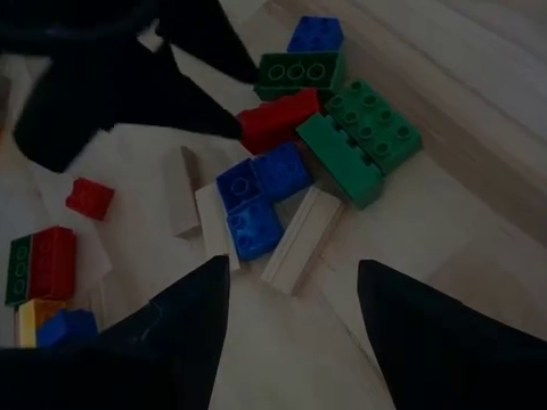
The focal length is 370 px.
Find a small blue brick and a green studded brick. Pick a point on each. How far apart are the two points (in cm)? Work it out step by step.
Small blue brick: at (319, 33), depth ≈ 28.1 cm
Green studded brick: at (385, 134), depth ≈ 23.8 cm
Offset across the image ≈ 9.3 cm
Depth offset = 28.1 - 23.8 = 4.3 cm
Distance = √(offset across the image² + depth offset²) = √(9.3² + 4.3²) = 10.2 cm
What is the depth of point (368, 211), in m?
0.250
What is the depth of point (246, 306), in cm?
26.8
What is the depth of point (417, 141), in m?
0.233
